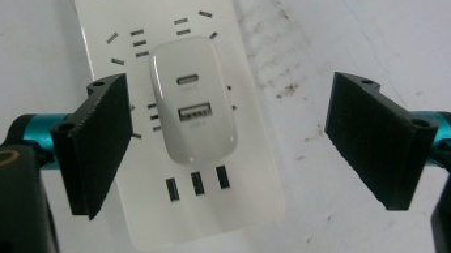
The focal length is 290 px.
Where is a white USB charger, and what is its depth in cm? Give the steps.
Position in the image: (191, 99)
Edge pixels: (179, 39), (206, 160)
Span in pixels = sqrt((206 - 179)**2 + (160 - 39)**2) = 124 px
Real span ~ 6.8 cm
Depth = focal length * real span / span in pixels = 290 * 6.8 / 124 = 15.9 cm
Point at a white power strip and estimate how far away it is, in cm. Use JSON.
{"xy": [127, 9], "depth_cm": 16.0}
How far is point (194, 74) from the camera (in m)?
0.16
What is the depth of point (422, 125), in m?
0.07
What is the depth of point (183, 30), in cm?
15.8
